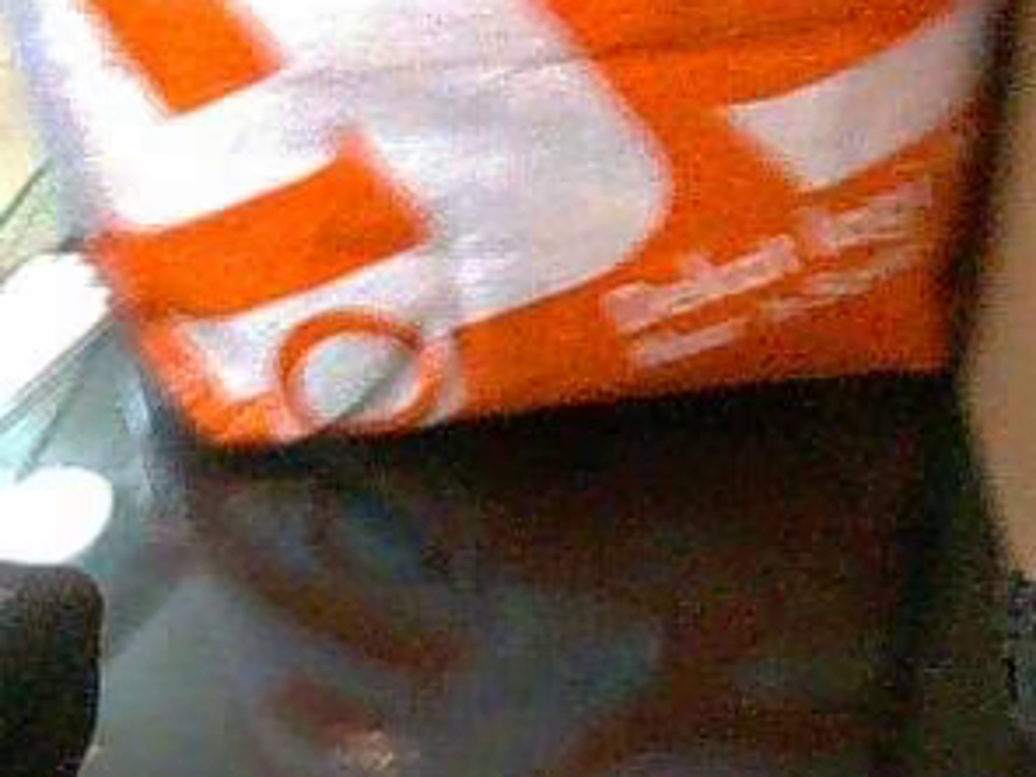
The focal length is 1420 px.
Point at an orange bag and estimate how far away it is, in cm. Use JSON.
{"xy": [523, 1], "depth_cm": 37.9}
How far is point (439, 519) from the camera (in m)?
0.463
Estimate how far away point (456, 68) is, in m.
0.392
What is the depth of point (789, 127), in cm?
39.7
